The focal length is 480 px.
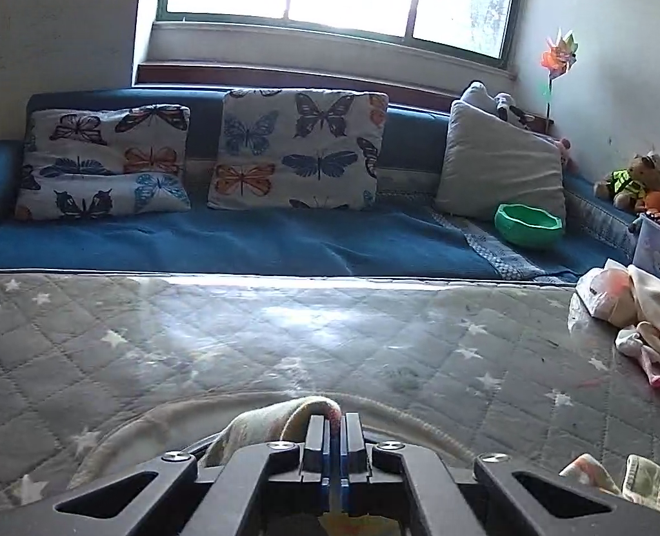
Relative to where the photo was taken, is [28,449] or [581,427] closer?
[28,449]

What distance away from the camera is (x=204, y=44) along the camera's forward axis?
2.198 meters

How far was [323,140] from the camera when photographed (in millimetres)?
1714

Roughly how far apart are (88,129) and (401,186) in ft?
4.079

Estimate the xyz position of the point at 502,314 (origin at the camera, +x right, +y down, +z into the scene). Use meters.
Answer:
(0.200, 0.052, 0.533)

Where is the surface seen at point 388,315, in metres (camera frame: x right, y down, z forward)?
(0.061, 0.048, 0.493)

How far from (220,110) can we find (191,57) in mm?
774

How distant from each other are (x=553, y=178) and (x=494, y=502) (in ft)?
6.996

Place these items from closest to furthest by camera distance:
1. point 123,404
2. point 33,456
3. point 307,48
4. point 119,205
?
point 33,456 < point 123,404 < point 119,205 < point 307,48

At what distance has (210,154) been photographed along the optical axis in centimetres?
171.2

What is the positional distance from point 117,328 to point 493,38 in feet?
9.818

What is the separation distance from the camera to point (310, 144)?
1705 mm

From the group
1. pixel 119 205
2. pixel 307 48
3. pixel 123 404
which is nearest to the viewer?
pixel 123 404

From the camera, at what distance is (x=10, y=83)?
1518 mm

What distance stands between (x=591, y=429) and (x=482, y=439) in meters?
0.116

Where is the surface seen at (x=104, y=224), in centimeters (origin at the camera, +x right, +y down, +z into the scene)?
(-69.1, -14.3, 135.9)

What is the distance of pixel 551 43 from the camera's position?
1970 mm

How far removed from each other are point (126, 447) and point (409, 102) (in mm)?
2182

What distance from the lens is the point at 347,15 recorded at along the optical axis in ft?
8.021

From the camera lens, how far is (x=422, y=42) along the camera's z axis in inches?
101.13

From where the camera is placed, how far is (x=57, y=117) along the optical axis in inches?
58.10

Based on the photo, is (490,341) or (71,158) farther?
(71,158)

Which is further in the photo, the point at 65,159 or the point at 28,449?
the point at 65,159
